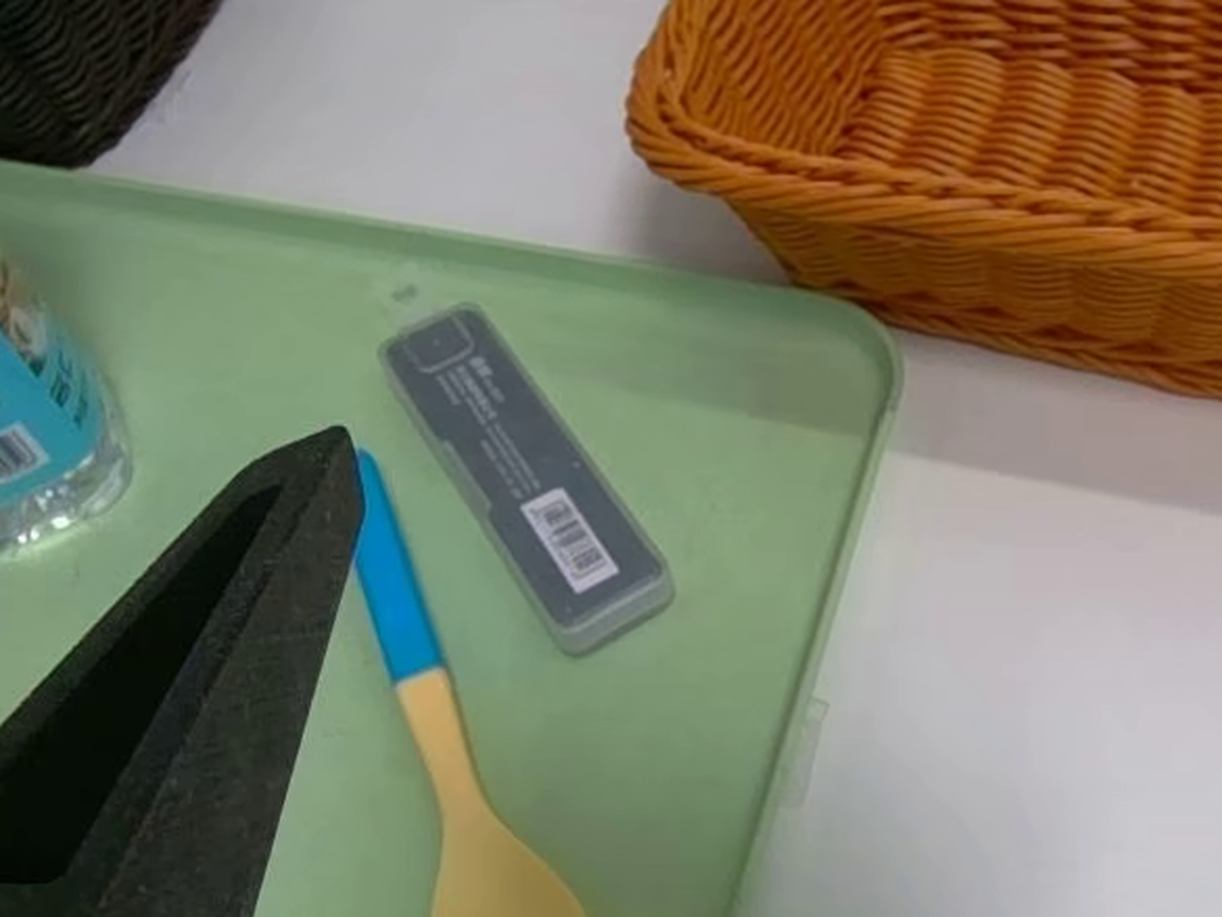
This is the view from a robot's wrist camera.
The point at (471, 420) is 1.7 cm above the table.
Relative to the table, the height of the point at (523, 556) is 1.7 cm.
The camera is 32.1 cm above the table.
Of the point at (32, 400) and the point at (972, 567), the point at (972, 567) is lower.
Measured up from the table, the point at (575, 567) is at 1.7 cm.
